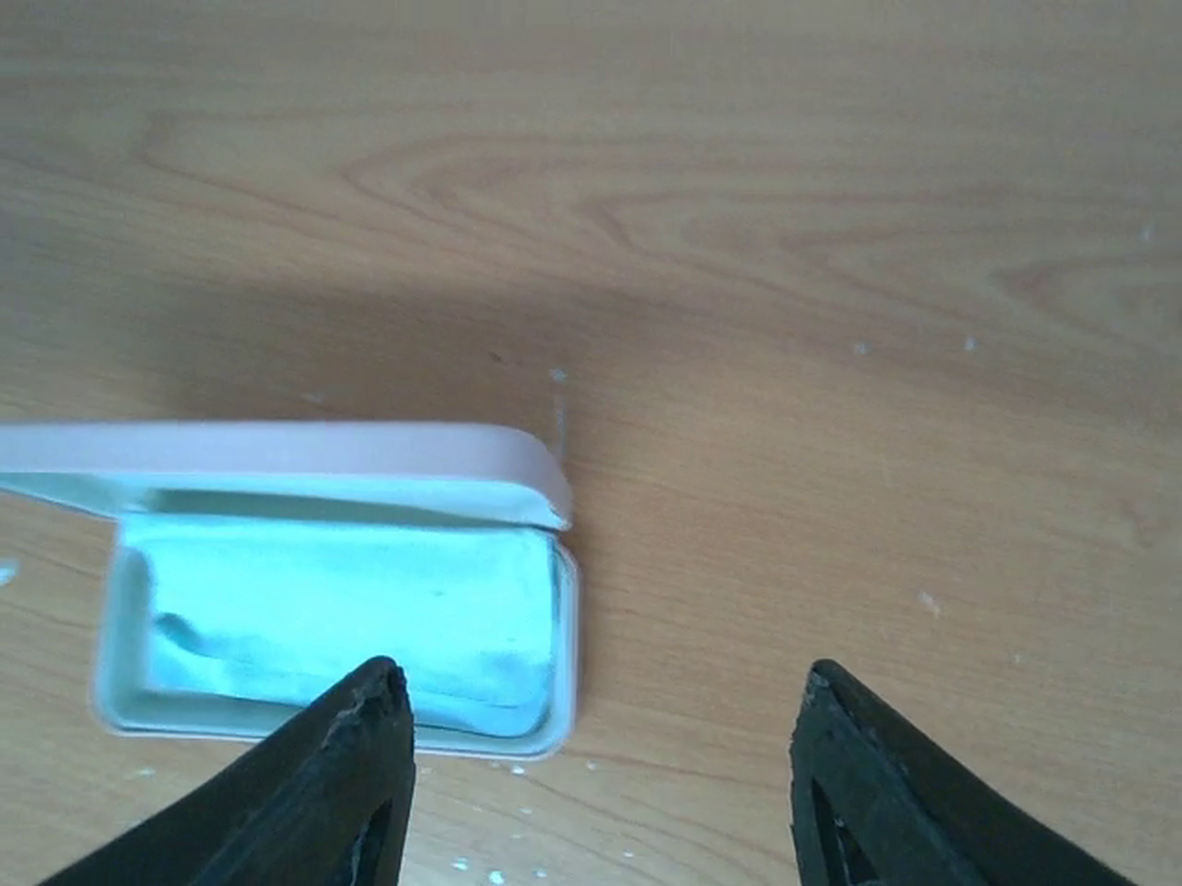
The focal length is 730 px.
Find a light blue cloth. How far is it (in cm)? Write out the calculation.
Pixel: (268, 608)
Opposite edges: (152, 618), (553, 632)
Apparent size = √((553 − 152)² + (632 − 618)²) = 401 px
True size ≈ 14.1 cm
Distance from the camera = focal length × true size / apparent size = 730 × 14.1 / 401 = 25.7 cm
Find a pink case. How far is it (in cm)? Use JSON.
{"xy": [449, 475], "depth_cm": 16.9}
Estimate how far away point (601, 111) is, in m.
0.27
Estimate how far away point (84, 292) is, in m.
0.29
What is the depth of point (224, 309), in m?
0.28
